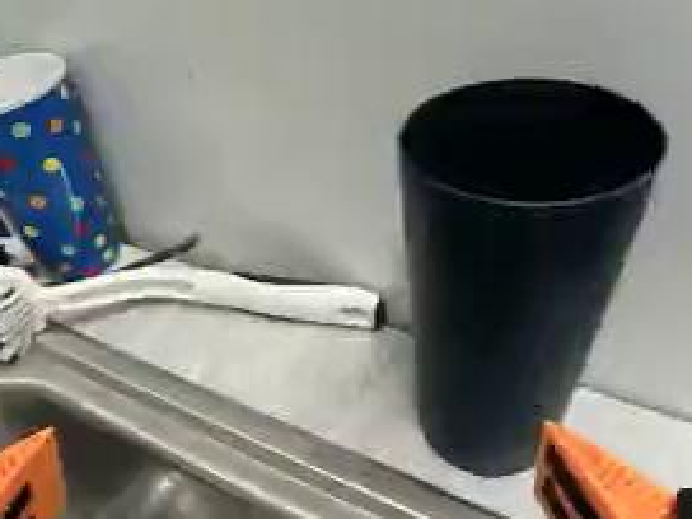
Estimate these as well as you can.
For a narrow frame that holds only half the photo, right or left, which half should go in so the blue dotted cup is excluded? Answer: right
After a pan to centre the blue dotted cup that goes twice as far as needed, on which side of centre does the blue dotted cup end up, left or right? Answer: right
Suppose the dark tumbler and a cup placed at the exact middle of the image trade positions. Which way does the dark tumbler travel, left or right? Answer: left
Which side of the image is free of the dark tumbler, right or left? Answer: left
